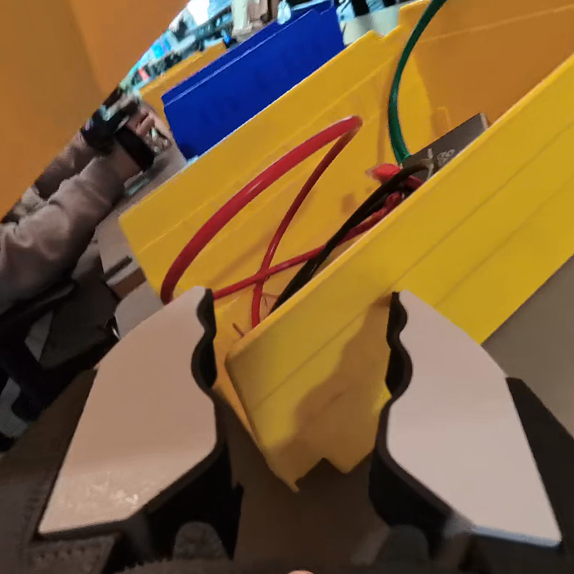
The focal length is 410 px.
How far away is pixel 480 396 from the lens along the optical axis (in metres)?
0.084

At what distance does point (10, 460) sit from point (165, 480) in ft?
0.092

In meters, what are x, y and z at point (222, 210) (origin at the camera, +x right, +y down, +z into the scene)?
(-0.028, -0.033, 0.186)

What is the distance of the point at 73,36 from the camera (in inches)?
8.33

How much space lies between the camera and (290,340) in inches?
5.12

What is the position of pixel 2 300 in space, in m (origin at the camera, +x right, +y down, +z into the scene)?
(-0.462, 0.026, 0.689)

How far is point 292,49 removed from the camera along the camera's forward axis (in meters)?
0.590

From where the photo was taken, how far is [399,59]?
0.330 meters

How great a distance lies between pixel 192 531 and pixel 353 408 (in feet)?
0.359

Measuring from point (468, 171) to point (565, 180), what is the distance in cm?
6.5

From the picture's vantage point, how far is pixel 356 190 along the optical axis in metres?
0.342

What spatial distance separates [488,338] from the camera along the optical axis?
196 millimetres

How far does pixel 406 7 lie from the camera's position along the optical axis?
0.314 metres

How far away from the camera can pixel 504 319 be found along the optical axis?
0.191 meters

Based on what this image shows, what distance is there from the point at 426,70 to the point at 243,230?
0.627 ft

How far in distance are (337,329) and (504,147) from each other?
0.283ft

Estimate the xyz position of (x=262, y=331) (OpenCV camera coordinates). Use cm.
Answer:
(-0.7, 1.4, 12.4)
